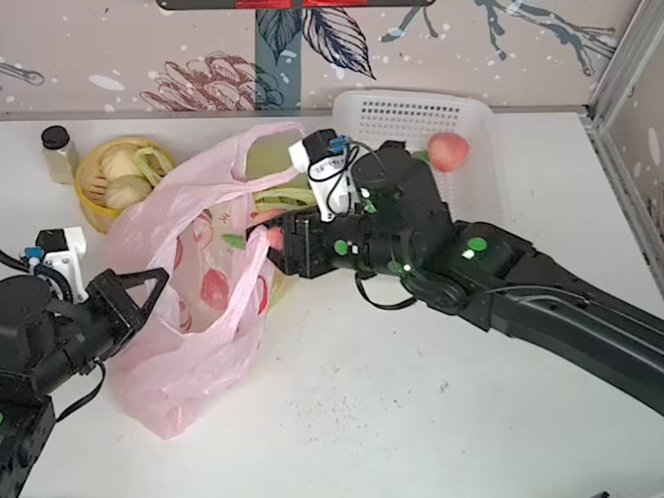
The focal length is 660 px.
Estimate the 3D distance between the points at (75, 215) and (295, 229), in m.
0.533
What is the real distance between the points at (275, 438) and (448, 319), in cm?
39.4
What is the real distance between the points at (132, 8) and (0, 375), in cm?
70.2
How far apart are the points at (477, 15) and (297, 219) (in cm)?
67.6
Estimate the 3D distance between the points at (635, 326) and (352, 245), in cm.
24.8
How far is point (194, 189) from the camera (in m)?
0.872
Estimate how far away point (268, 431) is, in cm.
87.4
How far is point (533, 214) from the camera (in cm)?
109.5
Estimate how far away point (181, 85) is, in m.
1.237
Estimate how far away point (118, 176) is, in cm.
107.3
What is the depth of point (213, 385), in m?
0.759
